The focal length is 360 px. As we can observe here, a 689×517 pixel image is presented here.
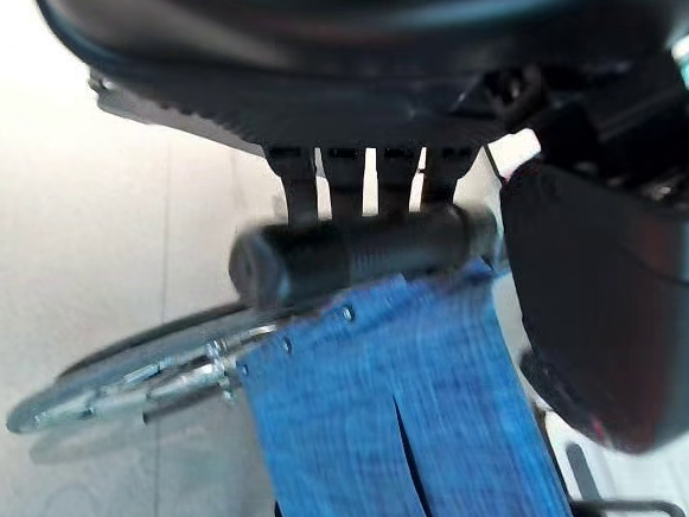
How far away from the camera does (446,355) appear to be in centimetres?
18.9

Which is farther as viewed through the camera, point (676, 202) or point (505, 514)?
point (505, 514)

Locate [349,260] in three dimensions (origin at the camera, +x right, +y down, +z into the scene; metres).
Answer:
(0.001, 0.000, 0.090)

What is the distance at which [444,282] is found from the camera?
0.628 feet

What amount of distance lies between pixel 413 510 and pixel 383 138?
224 mm

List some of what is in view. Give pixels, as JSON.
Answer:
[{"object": "push handle", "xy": [362, 251]}]

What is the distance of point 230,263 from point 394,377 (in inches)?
6.02

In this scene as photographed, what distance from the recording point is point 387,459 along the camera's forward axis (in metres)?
0.22

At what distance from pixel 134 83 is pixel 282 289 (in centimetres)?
4.4

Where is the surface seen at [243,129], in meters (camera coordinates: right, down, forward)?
(-0.019, -0.025, 0.071)

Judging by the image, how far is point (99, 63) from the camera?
0.163ft

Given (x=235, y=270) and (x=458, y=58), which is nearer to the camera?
(x=458, y=58)

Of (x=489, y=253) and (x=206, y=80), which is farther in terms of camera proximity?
(x=489, y=253)

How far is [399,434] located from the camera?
21.6 centimetres

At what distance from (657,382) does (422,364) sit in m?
0.15

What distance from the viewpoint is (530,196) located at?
0.208 ft

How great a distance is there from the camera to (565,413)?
0.265 ft

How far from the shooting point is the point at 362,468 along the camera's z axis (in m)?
0.24
